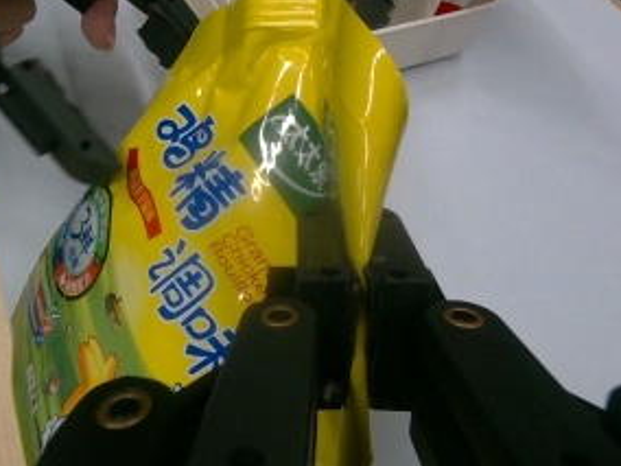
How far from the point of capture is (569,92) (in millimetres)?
344

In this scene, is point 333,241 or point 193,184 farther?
point 193,184

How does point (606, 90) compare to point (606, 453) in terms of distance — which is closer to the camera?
point (606, 453)

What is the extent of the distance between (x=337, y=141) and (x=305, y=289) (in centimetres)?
3.7

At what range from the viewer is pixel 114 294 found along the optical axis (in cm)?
12.8

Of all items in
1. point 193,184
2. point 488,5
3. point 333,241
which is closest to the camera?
point 333,241

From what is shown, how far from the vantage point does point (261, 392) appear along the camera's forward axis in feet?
0.189

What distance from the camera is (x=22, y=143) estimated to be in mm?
258

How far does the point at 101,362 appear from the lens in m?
0.127

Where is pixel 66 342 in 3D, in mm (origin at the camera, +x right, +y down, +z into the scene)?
(-76, 34, 145)

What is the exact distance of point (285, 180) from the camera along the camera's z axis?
104 mm

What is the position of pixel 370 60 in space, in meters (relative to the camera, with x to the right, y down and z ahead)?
(0.013, -0.038, 0.103)

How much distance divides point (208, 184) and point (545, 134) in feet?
0.916

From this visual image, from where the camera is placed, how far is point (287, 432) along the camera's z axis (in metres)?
0.052

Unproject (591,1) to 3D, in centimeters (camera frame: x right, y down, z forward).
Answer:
(23.9, -19.7, 40.4)

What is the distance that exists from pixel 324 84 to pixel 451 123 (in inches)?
8.96

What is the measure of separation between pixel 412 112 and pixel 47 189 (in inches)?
8.82

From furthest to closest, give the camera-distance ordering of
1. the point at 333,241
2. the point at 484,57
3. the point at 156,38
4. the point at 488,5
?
the point at 484,57, the point at 488,5, the point at 156,38, the point at 333,241

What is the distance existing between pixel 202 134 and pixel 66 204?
0.513 ft

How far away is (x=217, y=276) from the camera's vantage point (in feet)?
0.357

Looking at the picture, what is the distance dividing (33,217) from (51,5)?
0.540ft

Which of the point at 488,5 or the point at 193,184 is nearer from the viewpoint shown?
the point at 193,184

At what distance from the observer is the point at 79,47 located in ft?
0.969
